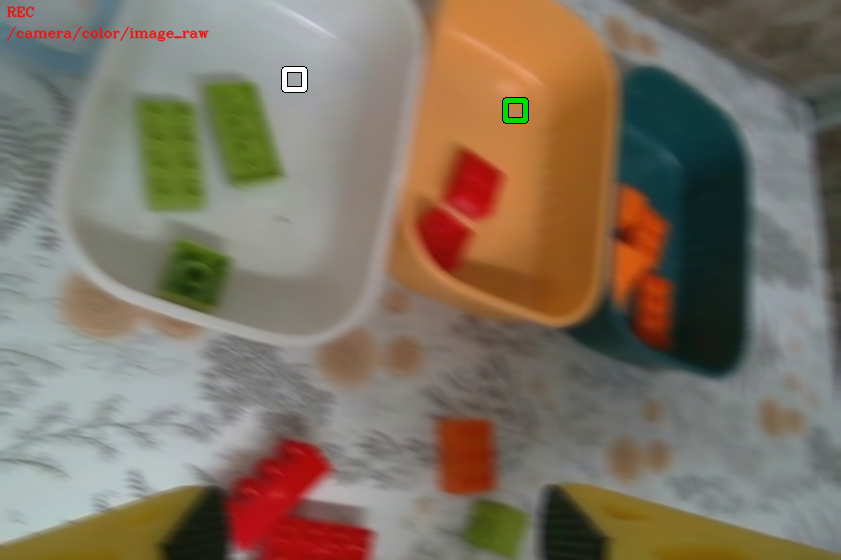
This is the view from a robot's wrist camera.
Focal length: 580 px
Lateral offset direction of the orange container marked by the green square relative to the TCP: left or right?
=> Right.
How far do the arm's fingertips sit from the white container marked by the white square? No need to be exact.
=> 35 cm.
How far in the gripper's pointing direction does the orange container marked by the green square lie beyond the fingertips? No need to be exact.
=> 42 cm.
